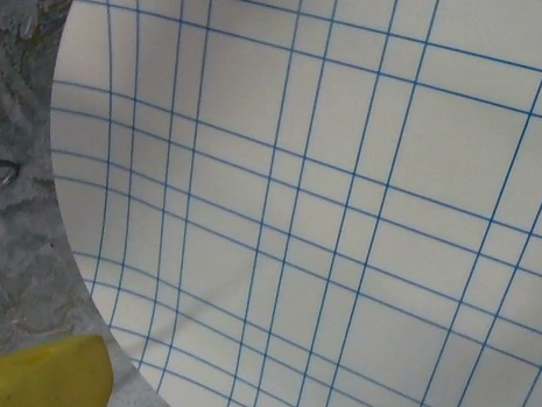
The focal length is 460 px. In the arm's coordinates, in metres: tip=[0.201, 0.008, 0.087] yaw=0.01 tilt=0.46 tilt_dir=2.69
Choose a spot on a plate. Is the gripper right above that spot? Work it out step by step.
Plate: pixel (378, 146)
Spot straight below the gripper: (416, 236)
Gap right in the image ≈ -0.014 m
Gap up in the image ≈ 0.031 m
Image right, in the arm's axes = (cos(yaw), sin(yaw)) = (cos(0.01), sin(0.01)) = (1.000, 0.010)
Image up, in the arm's axes = (-sin(yaw), cos(yaw)) = (-0.010, 1.000)
Move = gap right × image right + gap up × image up = -0.014 × (1.000, 0.010) + 0.031 × (-0.010, 1.000) = (-0.014, 0.031) m
New position = tip + move = (0.201, 0.008) + (-0.014, 0.031) = (0.187, 0.039) m
Distance to move = √((-0.014)² + 0.031²) = 0.034 m
Lined up (within 0.02 m)? 0.034 ≥ 0.02, so no
